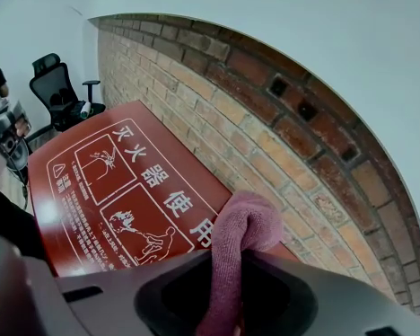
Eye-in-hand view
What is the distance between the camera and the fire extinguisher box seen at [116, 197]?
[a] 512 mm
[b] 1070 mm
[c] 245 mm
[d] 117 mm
d
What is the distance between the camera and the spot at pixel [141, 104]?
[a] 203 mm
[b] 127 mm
a
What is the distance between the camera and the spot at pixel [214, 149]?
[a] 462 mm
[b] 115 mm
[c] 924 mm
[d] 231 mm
a
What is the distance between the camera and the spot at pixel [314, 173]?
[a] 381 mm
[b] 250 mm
b
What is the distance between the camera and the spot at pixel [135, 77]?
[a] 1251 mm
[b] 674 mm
b
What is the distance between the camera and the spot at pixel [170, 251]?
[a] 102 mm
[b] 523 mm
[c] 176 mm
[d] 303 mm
a
